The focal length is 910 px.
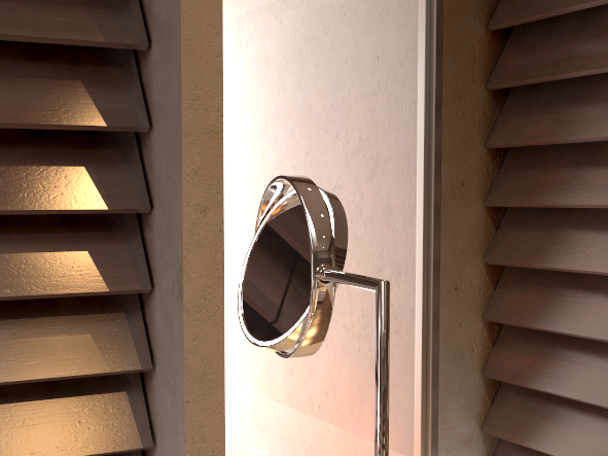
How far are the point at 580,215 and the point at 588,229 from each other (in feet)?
0.23

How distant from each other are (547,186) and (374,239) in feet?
1.79

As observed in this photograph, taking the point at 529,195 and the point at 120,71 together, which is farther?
the point at 529,195

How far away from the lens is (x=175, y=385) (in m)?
2.04

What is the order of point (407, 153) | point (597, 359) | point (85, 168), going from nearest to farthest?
point (85, 168) → point (597, 359) → point (407, 153)

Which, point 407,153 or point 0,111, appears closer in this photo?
point 0,111

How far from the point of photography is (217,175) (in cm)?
203

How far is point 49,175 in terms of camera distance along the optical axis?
2050 mm

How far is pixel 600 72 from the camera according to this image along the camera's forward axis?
2.66m

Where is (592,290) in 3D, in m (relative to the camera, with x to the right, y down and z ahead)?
(0.85, 0.19, 2.76)

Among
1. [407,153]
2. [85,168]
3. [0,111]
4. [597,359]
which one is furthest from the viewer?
[407,153]

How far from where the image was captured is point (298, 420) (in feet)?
9.08

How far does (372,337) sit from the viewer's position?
114 inches

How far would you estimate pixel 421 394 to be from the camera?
299 centimetres

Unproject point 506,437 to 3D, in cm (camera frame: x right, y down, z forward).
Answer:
(65, 68, 298)

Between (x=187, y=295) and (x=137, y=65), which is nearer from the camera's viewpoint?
(x=187, y=295)

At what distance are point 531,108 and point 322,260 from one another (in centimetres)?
227

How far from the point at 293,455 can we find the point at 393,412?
1.25 feet

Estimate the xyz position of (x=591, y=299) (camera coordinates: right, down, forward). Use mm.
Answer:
(842, 211, 2747)

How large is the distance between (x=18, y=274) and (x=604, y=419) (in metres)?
1.75

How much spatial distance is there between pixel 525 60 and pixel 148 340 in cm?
153

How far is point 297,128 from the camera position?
8.97 feet

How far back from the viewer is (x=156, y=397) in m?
2.15
